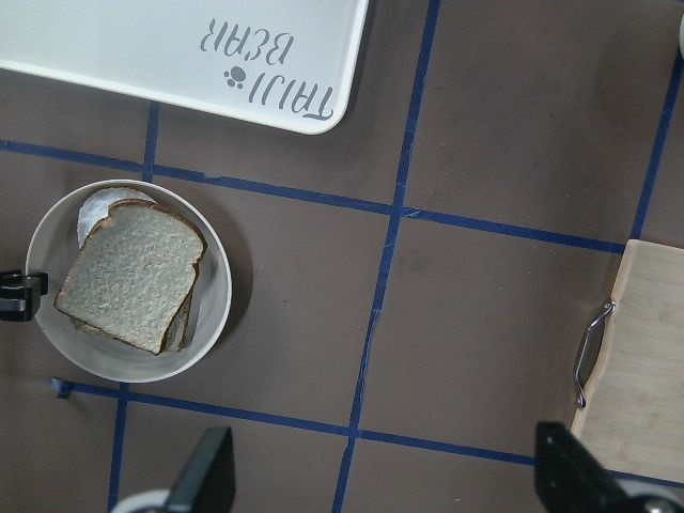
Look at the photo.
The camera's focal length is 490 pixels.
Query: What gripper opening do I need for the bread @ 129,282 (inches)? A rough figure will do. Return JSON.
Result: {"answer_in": 4}
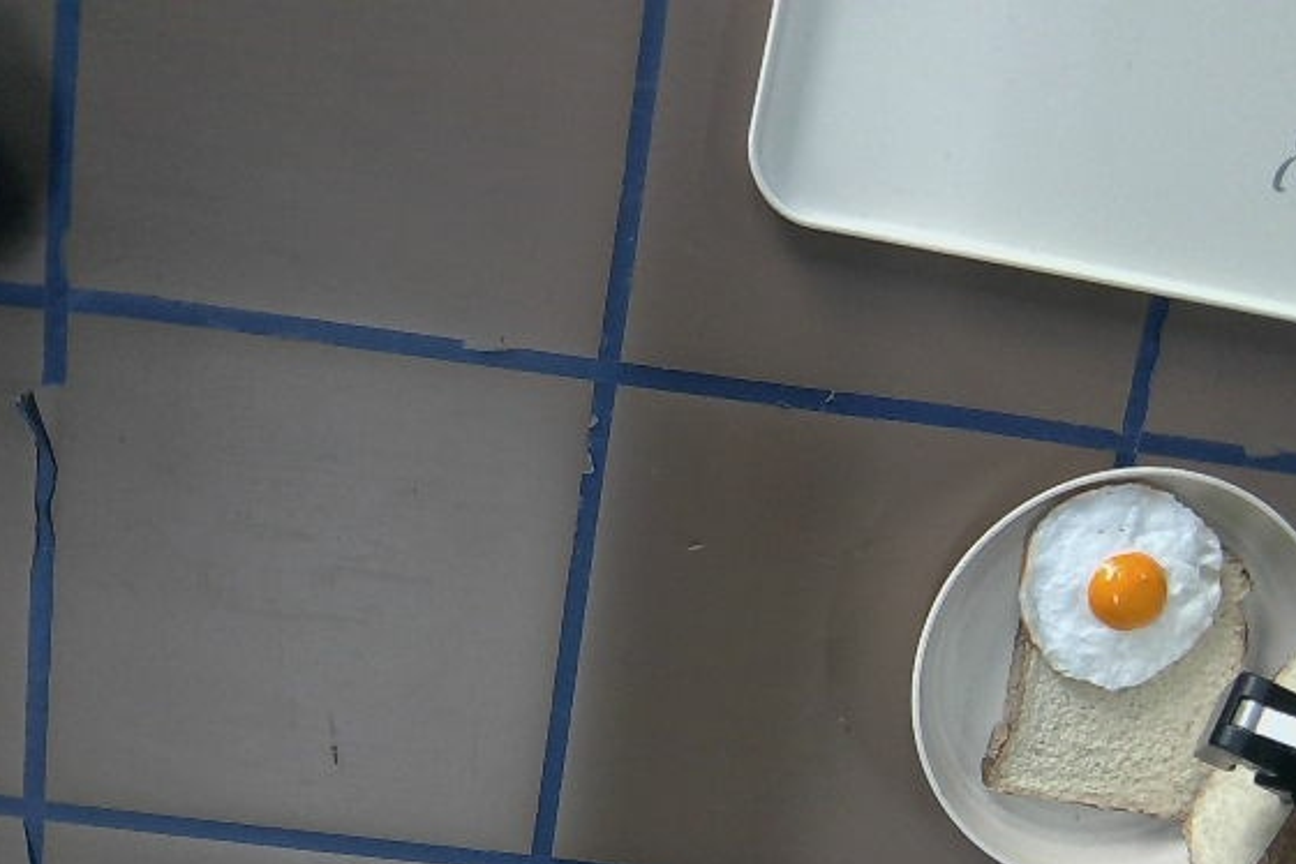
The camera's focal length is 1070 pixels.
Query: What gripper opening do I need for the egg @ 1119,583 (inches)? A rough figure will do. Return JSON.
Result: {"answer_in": 4}
